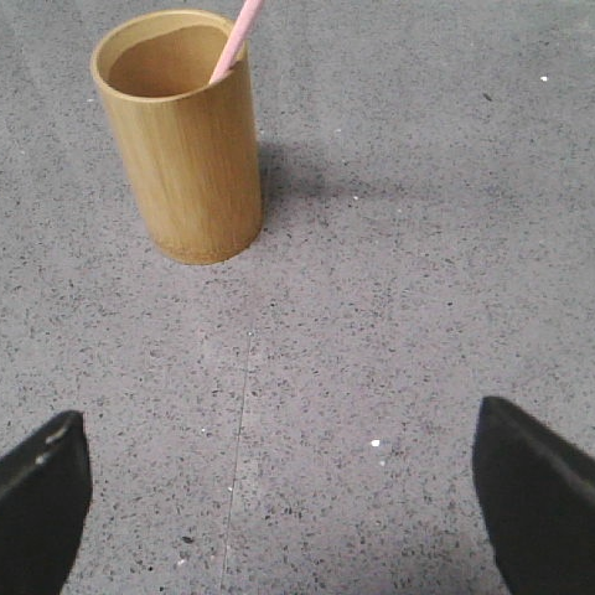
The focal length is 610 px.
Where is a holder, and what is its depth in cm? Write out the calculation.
Position in the image: (182, 136)
Edges: (115, 133), (256, 132)
Span in the image = √((256 − 115)² + (133 − 132)²) = 141 px
Real span ≈ 7.8 cm
Depth = focal length × real span / span in the image = 610 × 7.8 / 141 = 33.7 cm
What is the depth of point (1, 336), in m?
0.371
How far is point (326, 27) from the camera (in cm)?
56.3
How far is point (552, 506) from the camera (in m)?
0.086
